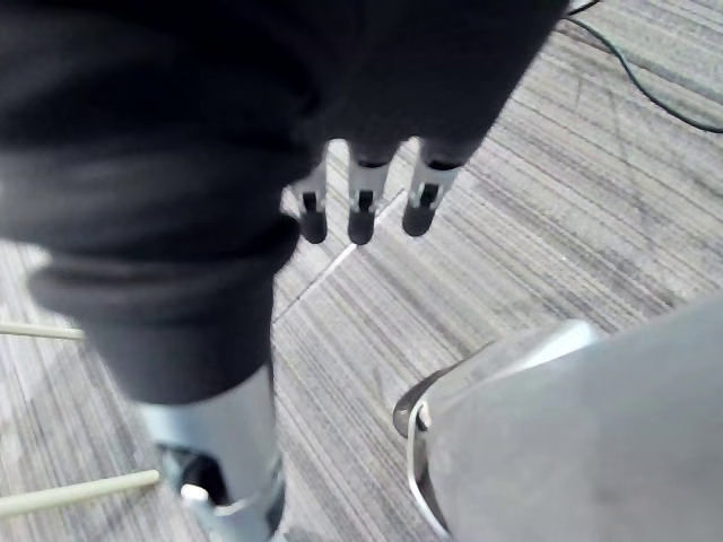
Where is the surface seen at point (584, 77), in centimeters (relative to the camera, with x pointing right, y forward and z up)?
(32.7, 47.8, 29.0)

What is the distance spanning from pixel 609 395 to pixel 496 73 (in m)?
0.20

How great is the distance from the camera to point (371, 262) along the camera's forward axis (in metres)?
0.55

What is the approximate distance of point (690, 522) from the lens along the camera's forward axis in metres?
0.15

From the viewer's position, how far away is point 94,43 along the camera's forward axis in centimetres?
3.7

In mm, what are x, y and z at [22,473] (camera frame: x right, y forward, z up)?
(-794, 801, -458)

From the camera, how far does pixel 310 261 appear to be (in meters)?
0.59

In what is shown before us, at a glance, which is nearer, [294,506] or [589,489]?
[589,489]

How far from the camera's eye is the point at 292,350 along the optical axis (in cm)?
57.4

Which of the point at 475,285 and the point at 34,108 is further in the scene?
the point at 475,285

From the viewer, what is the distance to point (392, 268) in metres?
0.53

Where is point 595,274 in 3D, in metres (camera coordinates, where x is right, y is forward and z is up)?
(0.308, 0.431, 0.011)

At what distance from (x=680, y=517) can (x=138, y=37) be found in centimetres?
25.2

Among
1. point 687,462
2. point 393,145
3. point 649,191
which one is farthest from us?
point 649,191

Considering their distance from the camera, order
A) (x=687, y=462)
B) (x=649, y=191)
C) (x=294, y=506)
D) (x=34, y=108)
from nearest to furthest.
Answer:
(x=34, y=108), (x=687, y=462), (x=649, y=191), (x=294, y=506)

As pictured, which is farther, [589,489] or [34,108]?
[589,489]

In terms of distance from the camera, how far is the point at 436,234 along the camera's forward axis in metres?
0.51

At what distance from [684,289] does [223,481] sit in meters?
0.53

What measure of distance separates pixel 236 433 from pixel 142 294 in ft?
0.09

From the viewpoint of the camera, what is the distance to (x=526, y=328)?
44.9cm

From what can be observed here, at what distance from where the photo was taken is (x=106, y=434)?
2.324 feet

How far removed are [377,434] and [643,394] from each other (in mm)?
372

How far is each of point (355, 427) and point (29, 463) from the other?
0.85 meters
